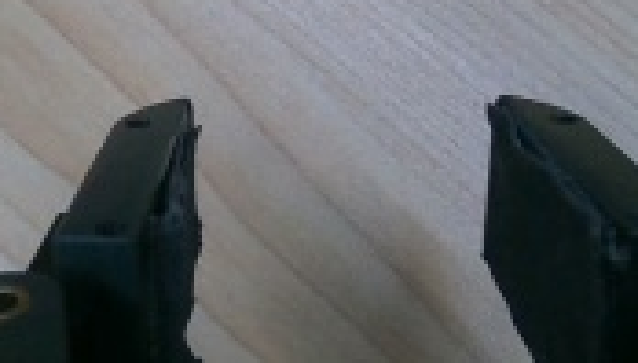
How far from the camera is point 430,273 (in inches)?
5.12

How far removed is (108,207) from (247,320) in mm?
58

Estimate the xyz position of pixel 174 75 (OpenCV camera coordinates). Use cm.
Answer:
(-2.5, -1.9, 13.6)

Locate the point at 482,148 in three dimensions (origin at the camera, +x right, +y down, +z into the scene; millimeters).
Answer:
(27, -6, 135)

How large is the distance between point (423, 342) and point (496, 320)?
1.2 centimetres

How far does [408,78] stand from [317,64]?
0.016 m

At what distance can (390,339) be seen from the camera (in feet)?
0.419

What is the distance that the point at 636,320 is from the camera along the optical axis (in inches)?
2.82

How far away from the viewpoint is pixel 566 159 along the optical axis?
82mm

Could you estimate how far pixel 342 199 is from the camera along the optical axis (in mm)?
132

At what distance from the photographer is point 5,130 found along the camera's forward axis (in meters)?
0.133

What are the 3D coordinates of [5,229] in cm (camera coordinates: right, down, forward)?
(-5.1, 0.8, 12.9)

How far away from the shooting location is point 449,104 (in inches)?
5.38

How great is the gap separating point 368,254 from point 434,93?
3.0cm

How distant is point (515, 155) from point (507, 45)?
55 mm

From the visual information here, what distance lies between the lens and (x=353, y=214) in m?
0.132

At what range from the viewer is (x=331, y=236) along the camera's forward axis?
0.131m

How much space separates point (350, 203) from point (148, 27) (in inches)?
1.85
